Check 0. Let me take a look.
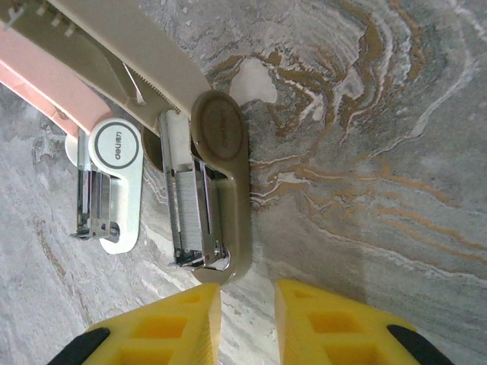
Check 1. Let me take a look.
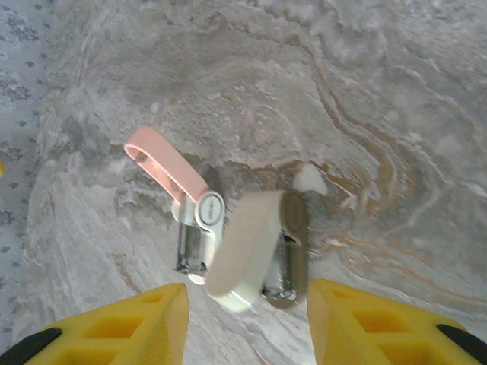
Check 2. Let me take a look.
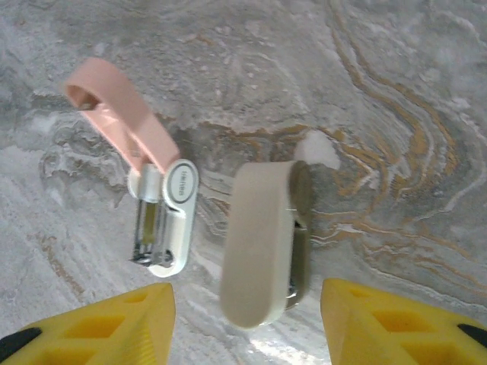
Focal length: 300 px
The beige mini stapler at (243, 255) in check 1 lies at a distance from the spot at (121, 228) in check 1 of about 20.6cm.
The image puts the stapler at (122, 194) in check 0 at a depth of 14.2cm.
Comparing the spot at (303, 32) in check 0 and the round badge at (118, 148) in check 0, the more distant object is the round badge at (118, 148) in check 0.
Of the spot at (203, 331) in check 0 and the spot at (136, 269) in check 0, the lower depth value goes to the spot at (203, 331) in check 0.
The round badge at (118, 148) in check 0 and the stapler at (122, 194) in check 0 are 2.2cm apart.
